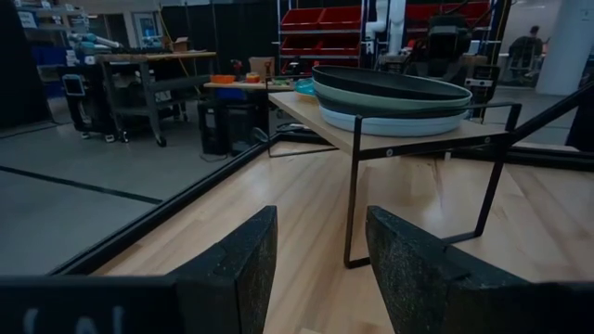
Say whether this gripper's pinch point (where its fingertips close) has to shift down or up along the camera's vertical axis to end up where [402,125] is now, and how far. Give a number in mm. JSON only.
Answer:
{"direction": "up", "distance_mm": 66}

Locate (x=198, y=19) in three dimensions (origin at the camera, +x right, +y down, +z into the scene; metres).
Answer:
(-1.284, -1.927, 3.802)

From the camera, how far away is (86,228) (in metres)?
1.908

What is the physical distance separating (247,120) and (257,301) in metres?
2.882

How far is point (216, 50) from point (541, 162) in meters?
3.904

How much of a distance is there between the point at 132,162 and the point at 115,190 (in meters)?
0.632

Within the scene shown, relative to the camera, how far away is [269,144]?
2.514ft

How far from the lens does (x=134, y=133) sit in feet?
12.662

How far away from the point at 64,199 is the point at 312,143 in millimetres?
2361

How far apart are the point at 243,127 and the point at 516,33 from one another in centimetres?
462.7

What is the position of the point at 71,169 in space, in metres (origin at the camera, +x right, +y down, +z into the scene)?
(-2.150, -0.009, 2.818)

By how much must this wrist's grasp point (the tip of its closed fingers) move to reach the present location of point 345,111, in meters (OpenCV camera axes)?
(0.043, -0.086, 0.236)

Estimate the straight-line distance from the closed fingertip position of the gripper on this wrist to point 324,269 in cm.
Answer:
26.2

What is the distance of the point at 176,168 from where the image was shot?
9.244 feet

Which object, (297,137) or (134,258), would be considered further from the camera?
(297,137)

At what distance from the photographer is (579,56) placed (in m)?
4.375

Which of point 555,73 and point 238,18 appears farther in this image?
point 555,73

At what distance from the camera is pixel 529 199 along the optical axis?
20.00 inches

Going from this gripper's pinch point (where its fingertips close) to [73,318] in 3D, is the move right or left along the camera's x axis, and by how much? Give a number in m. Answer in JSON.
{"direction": "left", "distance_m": 0.036}

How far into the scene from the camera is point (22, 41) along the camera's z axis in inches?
155.96

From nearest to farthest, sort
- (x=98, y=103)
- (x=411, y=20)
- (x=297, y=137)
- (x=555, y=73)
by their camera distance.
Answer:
1. (x=297, y=137)
2. (x=411, y=20)
3. (x=98, y=103)
4. (x=555, y=73)

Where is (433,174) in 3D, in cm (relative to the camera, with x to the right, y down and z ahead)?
(27.2, 0.9, 60.5)

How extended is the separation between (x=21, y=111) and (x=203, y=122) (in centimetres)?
297.3

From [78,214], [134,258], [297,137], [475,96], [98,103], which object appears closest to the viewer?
[134,258]

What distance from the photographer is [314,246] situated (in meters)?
0.394

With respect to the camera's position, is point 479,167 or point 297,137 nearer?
point 479,167

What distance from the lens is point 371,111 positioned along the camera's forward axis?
1.066 feet
